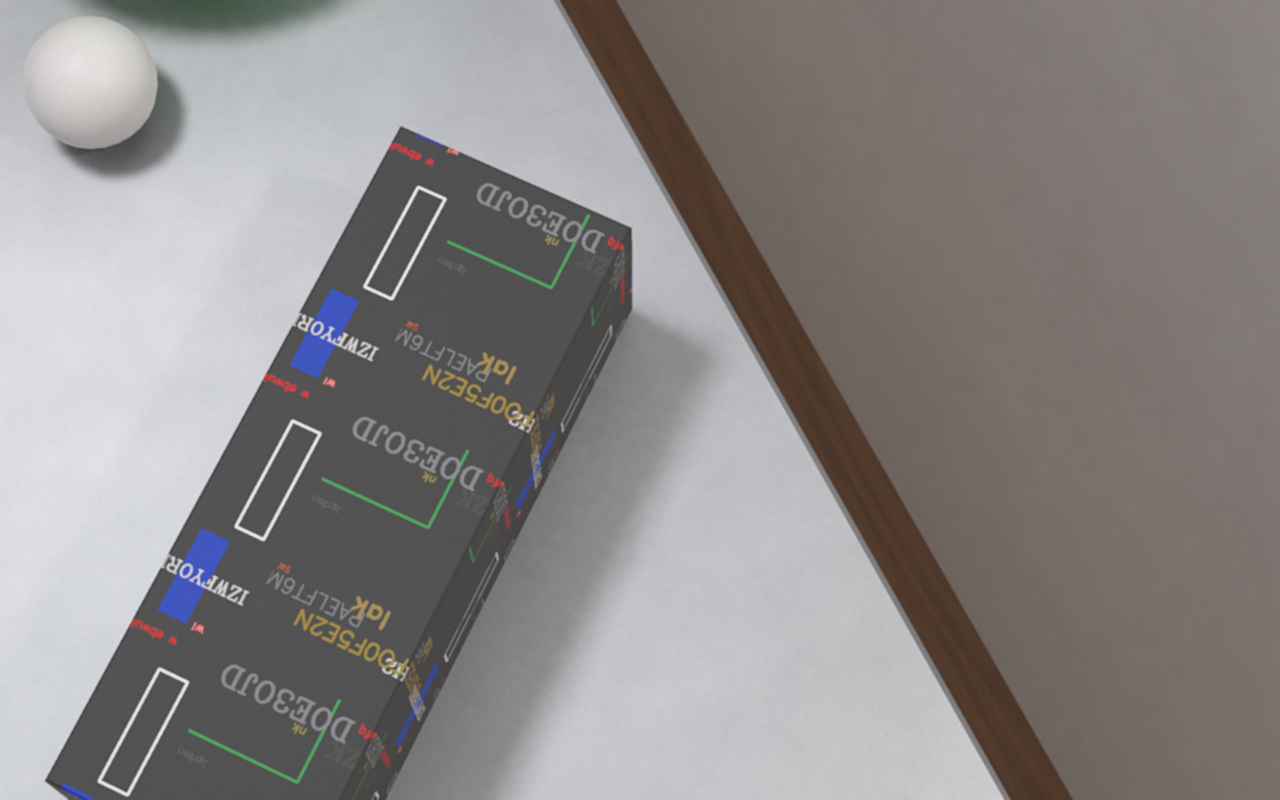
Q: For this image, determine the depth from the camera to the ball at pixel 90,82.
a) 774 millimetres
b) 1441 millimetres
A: a)
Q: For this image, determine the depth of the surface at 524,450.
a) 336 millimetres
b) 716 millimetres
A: b)
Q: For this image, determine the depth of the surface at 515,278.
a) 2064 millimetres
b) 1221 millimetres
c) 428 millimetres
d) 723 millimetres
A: d)
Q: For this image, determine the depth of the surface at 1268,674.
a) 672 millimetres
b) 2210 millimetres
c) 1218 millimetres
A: c)
